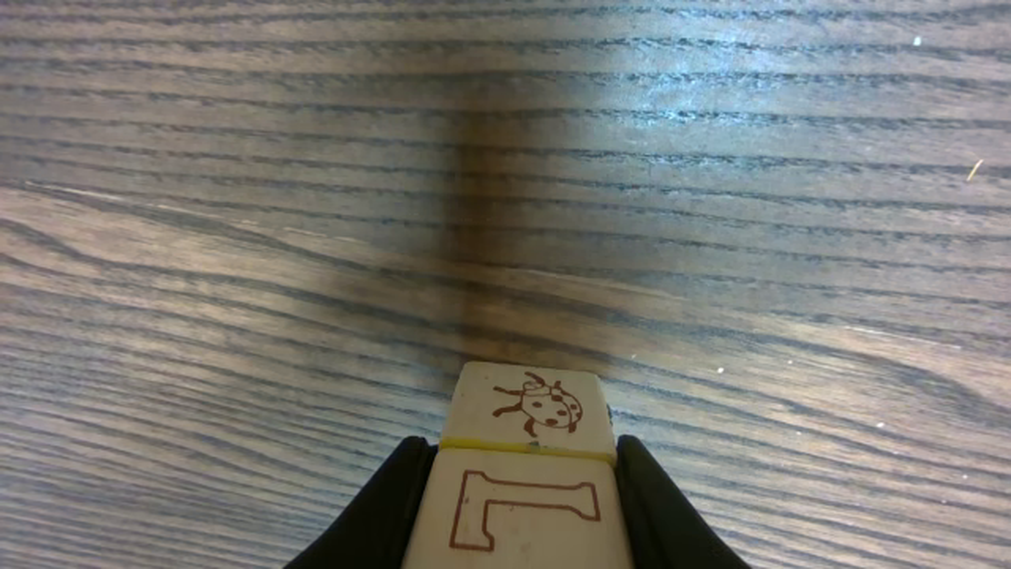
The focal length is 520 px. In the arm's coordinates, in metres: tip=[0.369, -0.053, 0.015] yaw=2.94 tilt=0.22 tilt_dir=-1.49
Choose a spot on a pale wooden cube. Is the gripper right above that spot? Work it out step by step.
Pale wooden cube: at (522, 511)
Going straight down, the gripper lands at: (510, 412)
Offset right in the image ≈ 0.005 m
Offset up in the image ≈ 0.007 m (measured parallel to the ground, though from here the point appears below the landing spot)
Image right, in the arm's axes = (cos(yaw), sin(yaw)) = (cos(2.94), sin(2.94)) = (-0.980, 0.200)
Image up, in the arm's axes = (-sin(yaw), cos(yaw)) = (-0.200, -0.980)
Move = offset right · image right + offset up · image up = 0.005 · (-0.980, 0.200) + 0.007 · (-0.200, -0.980) = (-0.006, -0.006) m
Goal = tip + move = (0.369, -0.053) + (-0.006, -0.006) = (0.363, -0.059) m
Distance to move = √((-0.006)² + (-0.006)²) = 0.008 m
Lined up (within 0.02 m)? 0.008 < 0.02, so yes
